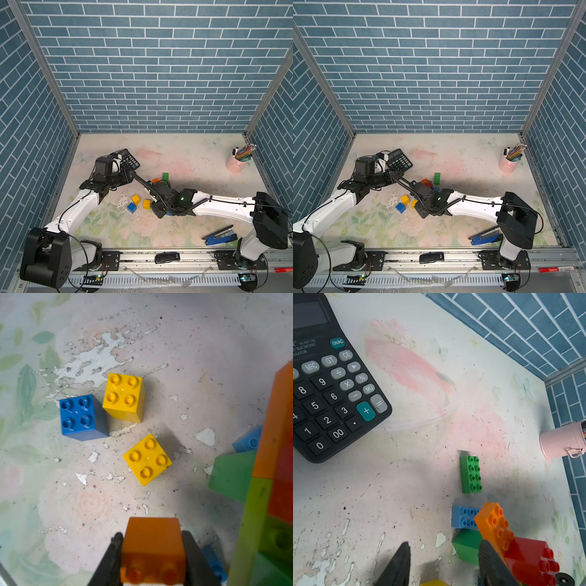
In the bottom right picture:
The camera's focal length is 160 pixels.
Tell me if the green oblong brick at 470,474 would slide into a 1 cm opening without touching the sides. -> no
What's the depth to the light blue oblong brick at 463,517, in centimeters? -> 26.6 cm
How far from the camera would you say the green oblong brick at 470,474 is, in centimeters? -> 29.7 cm
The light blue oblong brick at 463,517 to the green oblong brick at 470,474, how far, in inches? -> 2.8 in
